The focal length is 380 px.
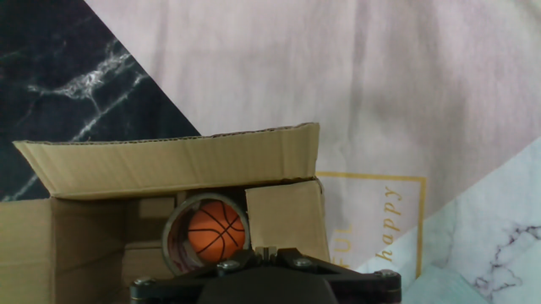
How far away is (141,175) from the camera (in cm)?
26.6

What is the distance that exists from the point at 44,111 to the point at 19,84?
0.04 meters

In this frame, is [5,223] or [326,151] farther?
[326,151]

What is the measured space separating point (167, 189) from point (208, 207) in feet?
0.28

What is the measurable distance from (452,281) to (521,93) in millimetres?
221

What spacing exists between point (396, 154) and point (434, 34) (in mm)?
145

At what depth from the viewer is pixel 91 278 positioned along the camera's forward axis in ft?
1.09

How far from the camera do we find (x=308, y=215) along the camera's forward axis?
0.28m

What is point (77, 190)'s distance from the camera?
27.4cm

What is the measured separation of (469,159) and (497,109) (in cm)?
6.5

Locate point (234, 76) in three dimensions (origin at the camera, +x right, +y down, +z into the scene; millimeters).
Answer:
(-44, -83, 437)

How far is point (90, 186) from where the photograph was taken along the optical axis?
0.892ft

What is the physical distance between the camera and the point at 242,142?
25.3 centimetres

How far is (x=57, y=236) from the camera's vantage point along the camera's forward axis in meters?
0.28

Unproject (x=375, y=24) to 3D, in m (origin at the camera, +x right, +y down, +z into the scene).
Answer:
(0.117, -0.142, 0.438)

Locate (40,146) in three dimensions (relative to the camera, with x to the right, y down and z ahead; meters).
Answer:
(-0.148, -0.001, 0.244)

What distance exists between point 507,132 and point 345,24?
216 mm

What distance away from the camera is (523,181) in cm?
41.8

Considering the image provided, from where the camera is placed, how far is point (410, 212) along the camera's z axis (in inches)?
16.41

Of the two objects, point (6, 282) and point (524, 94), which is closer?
point (6, 282)
